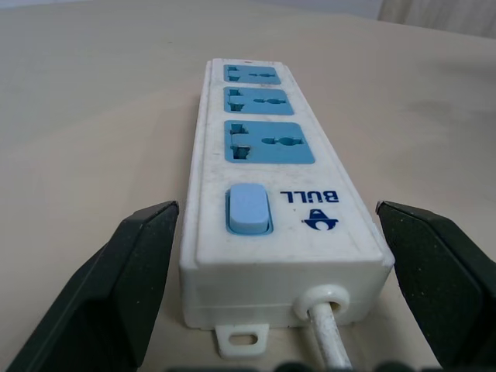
(1) What width must the gripper clear to close on the pale blue rocker switch, in millimetres? Digits only.
Solution: 12
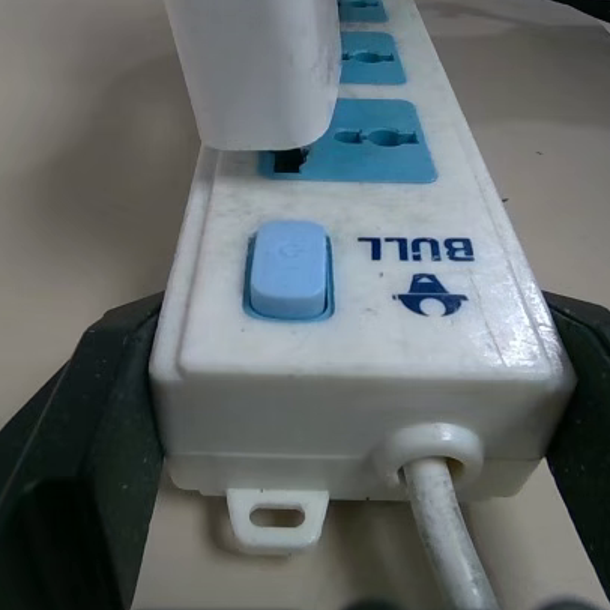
(2) What width must the gripper clear to close on the blue switch, in millimetres? Digits only.
Solution: 13
